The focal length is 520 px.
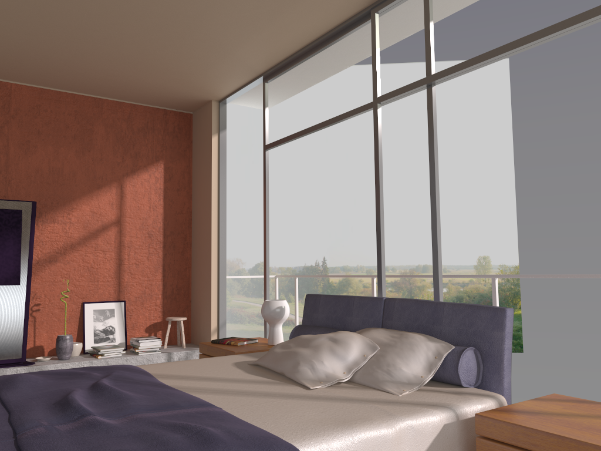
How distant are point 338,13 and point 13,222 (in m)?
3.60

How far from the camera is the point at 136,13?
4.10m

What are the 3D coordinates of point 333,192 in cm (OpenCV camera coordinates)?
(144, -144, 2299)

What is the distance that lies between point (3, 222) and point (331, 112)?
63.9 feet

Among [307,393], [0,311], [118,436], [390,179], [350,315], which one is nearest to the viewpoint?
[118,436]

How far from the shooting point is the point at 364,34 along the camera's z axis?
450cm

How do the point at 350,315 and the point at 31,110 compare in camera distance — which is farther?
the point at 31,110

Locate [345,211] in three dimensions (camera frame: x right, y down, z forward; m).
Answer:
(1.97, -0.61, 22.88)

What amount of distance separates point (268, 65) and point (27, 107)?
2643 mm

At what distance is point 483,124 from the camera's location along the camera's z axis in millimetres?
22670

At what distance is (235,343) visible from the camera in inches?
157

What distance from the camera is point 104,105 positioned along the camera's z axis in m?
6.01

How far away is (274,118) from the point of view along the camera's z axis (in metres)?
23.5

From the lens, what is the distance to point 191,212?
6509 mm

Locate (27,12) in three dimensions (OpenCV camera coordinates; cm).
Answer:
(-213, -166, 406)

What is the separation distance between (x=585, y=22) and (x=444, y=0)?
4.94ft

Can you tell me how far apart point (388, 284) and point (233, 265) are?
6839 millimetres

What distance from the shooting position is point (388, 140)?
22982mm

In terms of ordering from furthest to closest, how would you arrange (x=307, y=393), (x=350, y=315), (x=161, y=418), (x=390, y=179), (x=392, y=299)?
(x=390, y=179)
(x=350, y=315)
(x=392, y=299)
(x=307, y=393)
(x=161, y=418)

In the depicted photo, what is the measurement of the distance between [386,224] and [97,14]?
19.4 metres

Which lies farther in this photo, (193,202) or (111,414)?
(193,202)

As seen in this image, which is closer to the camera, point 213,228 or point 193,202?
point 213,228

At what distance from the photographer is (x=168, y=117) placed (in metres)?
6.44
